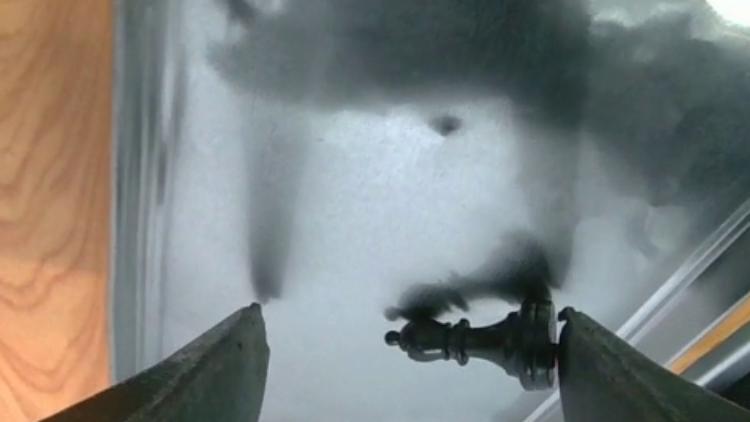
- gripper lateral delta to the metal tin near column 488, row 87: Right 13 mm.
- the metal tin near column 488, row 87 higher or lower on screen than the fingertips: Higher.
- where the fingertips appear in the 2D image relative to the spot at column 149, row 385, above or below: Above.
